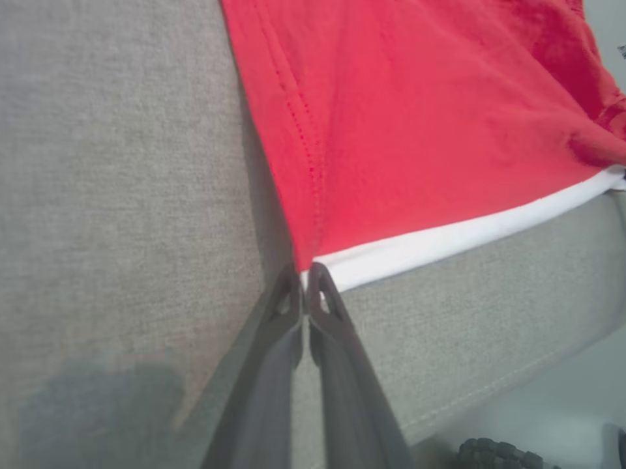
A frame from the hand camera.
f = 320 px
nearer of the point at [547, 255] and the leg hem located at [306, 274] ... The leg hem located at [306, 274].
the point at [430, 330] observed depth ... 14.5cm.
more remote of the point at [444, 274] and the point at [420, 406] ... The point at [444, 274].
